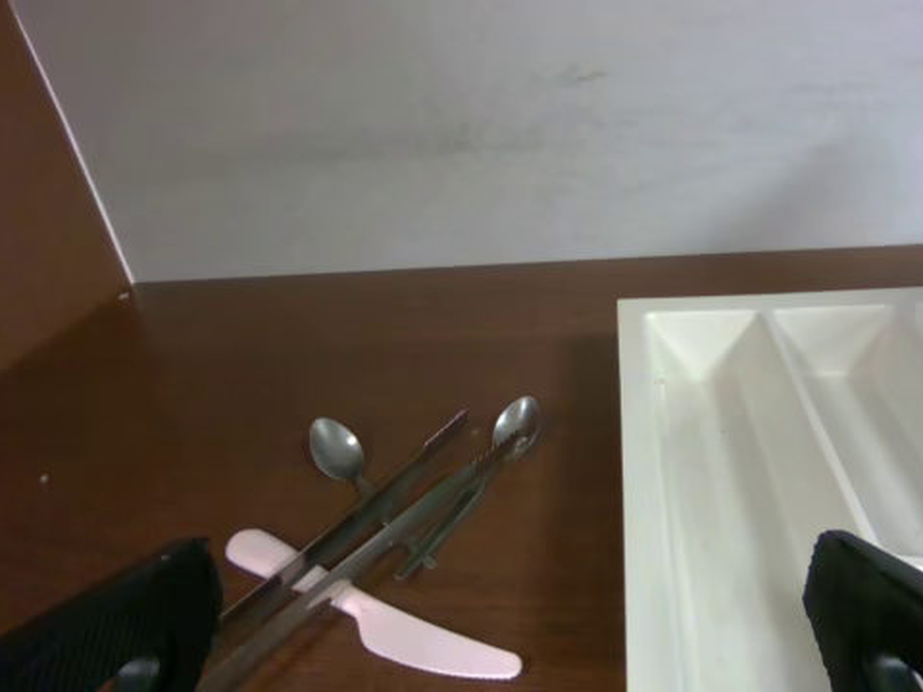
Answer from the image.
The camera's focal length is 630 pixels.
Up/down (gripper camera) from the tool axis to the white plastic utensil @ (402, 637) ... Down.
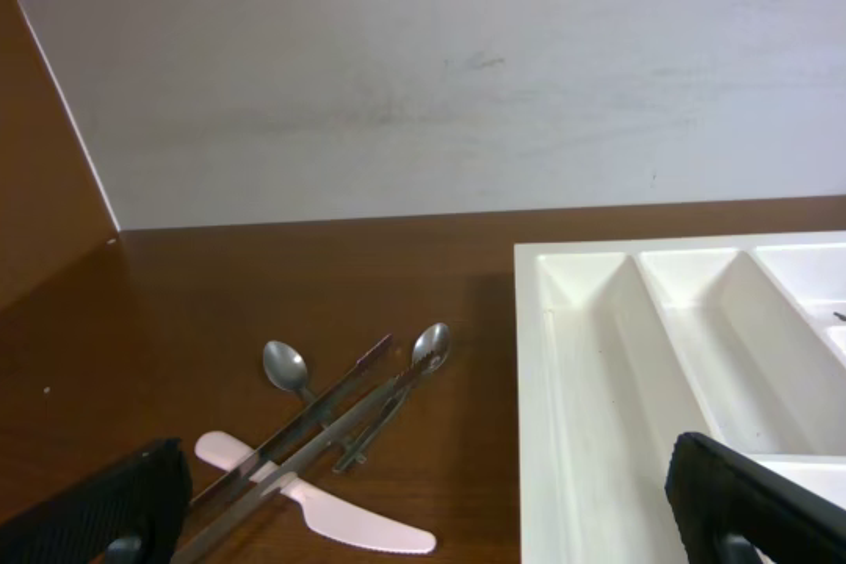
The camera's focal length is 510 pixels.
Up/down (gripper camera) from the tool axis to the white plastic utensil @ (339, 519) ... Down.
